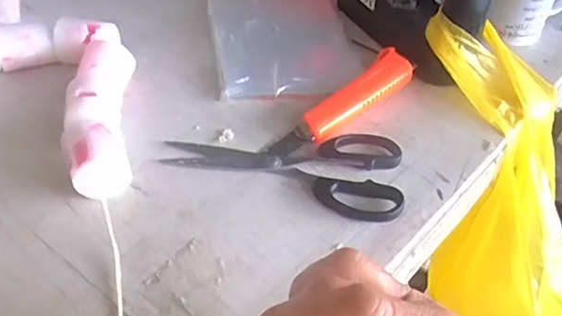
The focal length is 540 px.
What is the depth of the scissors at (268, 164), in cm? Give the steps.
Opposite edges: (159, 161), (401, 161)
Real span across the line of sight: about 17.7 cm
Span in pixels = 401 - 159 = 242 px
Depth = focal length * real span / span in pixels = 540 * 17.7 / 242 = 39.5 cm
